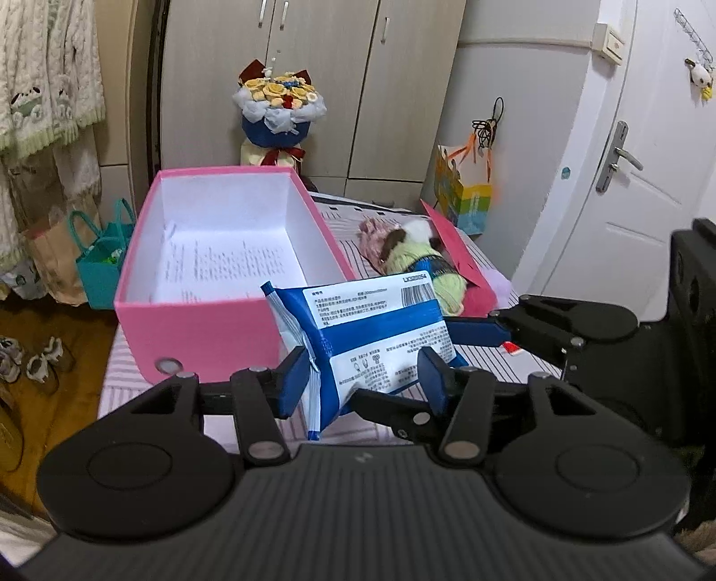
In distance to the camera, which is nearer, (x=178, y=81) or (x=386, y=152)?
(x=178, y=81)

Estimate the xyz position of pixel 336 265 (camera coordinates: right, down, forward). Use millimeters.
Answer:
(-24, -10, 320)

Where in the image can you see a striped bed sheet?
(125, 384)

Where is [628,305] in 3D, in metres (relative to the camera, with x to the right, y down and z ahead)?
(1.174, 0.131, 1.116)

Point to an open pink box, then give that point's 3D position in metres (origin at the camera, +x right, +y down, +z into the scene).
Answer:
(201, 330), at (-0.126, 0.043, 0.240)

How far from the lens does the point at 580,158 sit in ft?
2.278

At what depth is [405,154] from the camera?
127.2 cm

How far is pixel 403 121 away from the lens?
1.183 m

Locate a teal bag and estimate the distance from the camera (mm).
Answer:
(100, 268), 786 mm

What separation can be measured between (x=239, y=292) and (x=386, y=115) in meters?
1.008

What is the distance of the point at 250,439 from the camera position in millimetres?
61

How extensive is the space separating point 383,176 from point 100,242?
110.1 cm

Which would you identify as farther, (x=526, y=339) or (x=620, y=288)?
(x=620, y=288)

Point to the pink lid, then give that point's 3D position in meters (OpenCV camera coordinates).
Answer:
(452,250), at (0.127, -0.036, 0.457)

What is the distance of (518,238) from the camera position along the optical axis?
2.852ft

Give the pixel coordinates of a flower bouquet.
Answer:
(279, 111)

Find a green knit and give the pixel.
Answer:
(411, 254)

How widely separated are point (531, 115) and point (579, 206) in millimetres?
291

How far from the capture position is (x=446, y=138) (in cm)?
123.8

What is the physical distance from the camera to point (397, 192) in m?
1.373

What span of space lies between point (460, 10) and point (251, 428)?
4.692 feet

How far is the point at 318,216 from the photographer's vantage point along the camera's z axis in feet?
1.248

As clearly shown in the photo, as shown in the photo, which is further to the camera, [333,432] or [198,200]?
[198,200]
